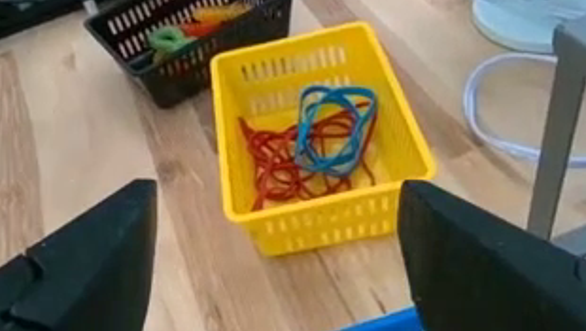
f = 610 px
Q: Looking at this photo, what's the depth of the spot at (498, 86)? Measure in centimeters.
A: Maybe 45.2 centimeters.
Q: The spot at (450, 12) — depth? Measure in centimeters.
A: Close to 52.3 centimeters.
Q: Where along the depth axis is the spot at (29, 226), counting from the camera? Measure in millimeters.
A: Roughly 429 millimeters.
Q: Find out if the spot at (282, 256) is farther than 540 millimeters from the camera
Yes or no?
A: no
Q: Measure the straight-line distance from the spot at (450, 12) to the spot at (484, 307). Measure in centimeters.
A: My estimate is 47.6 centimeters.
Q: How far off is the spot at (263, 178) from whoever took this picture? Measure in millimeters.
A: The camera is 412 millimeters from the spot at (263, 178).
